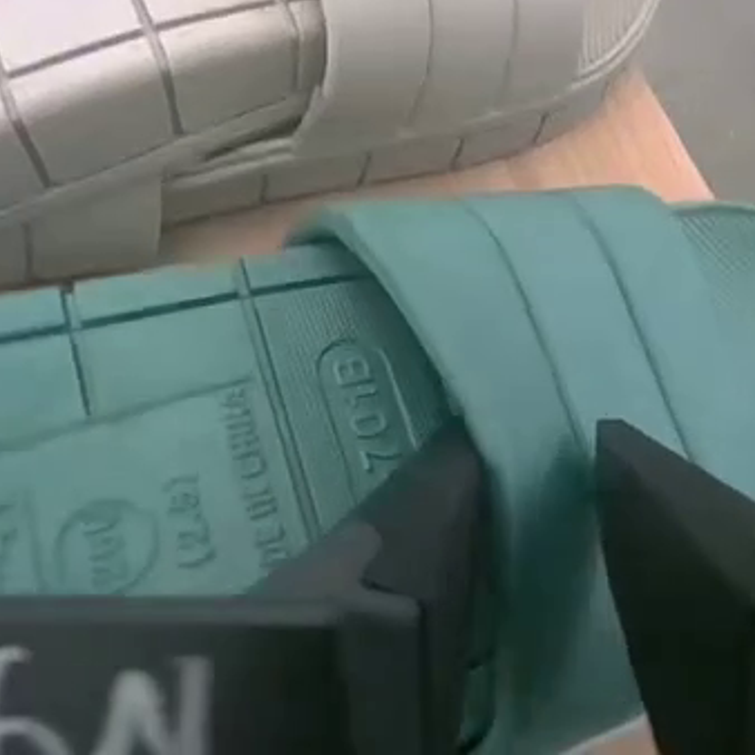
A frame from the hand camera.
claw alignment to the teal strap at (521, 287): 0.1 cm left, then 2.5 cm up
remaining end effector advance to the teal strap at (521, 287): 1.7 cm
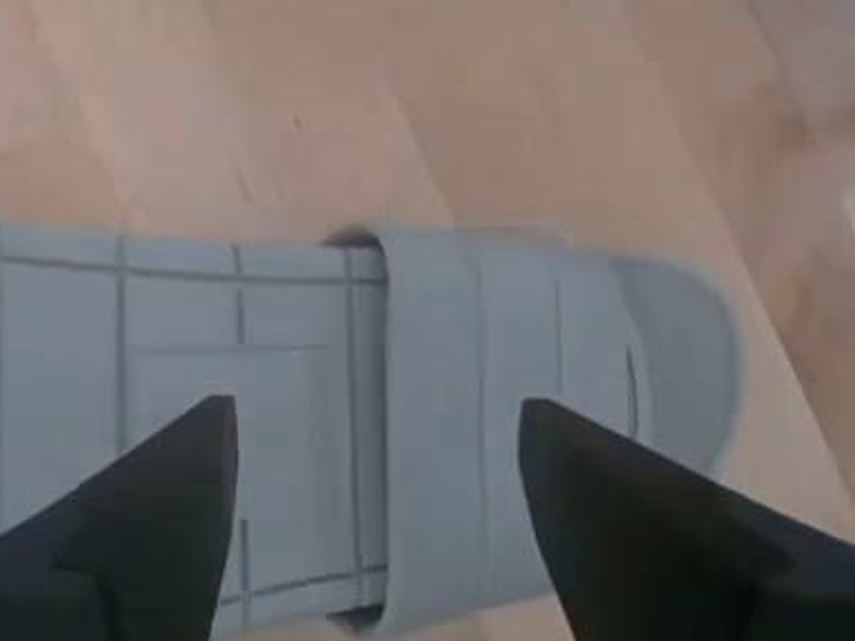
remaining end effector advance to the sole at (40, 406): 3.8 cm
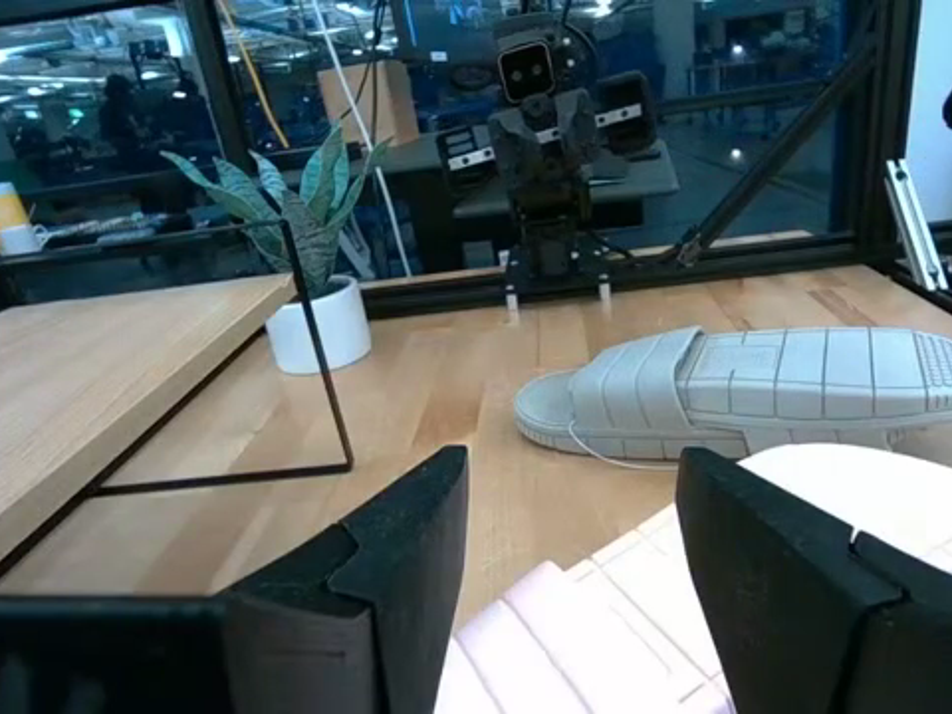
remaining end effector advance to the pink slide at (881, 498): 13.2 cm
